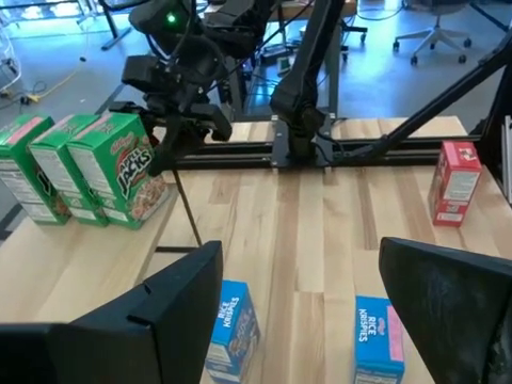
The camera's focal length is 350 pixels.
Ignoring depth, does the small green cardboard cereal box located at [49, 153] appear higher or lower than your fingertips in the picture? In the picture, the small green cardboard cereal box located at [49, 153] appears higher than the fingertips.
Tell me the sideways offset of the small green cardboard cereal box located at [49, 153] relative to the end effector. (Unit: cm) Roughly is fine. Maybe 24cm to the left.
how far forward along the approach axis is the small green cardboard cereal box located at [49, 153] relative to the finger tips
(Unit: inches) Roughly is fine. That'd be 10in.
